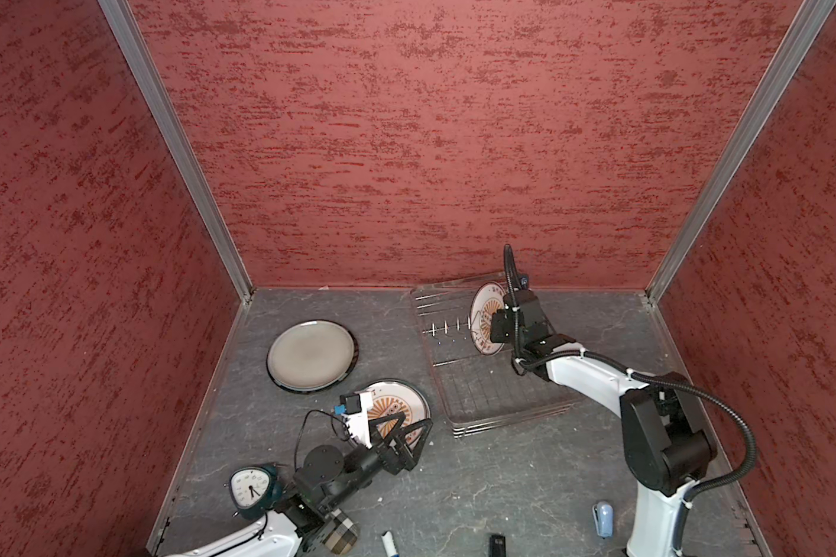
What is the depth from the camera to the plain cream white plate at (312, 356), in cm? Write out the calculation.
Opposite edges: (267, 356), (358, 356)
True size ≈ 22.1 cm
Size in the image = 358 − 267 = 91 px
Focal length ≈ 430 px
Distance from the camera = focal length × true size / size in the image = 430 × 22.1 / 91 = 104.4 cm
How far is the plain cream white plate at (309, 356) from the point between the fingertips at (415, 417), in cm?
40.6
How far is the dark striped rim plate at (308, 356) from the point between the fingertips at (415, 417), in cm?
40.6
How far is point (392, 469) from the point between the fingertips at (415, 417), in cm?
11.1
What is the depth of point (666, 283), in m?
1.25
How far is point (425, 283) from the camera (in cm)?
126.4
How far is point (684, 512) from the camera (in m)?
0.56
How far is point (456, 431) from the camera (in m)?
0.88
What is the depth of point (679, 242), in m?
1.13
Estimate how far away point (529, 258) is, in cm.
119.5
